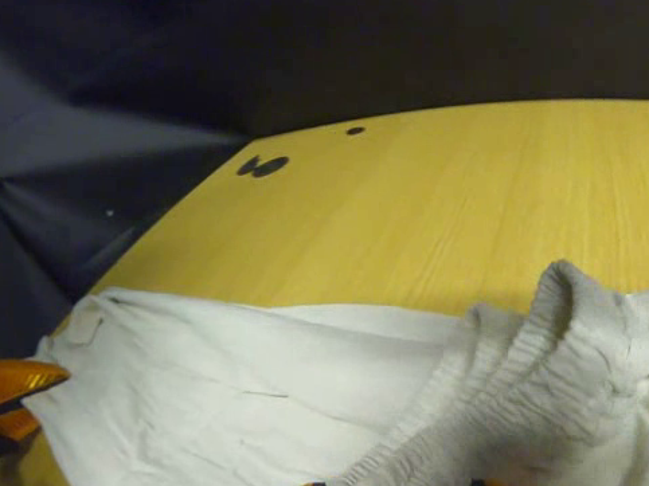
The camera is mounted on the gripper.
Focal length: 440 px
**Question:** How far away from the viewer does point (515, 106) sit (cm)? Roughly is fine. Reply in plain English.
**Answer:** In camera coordinates, point (515, 106) has a depth of 43 centimetres.

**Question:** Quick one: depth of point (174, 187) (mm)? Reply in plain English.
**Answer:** The depth of point (174, 187) is 683 millimetres.

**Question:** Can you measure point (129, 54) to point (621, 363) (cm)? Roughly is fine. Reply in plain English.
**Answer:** The estimated distance from point (621, 363) to point (129, 54) is 63 centimetres.

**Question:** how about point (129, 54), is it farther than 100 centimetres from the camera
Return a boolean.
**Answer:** False

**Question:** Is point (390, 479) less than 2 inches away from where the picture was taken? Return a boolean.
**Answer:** False

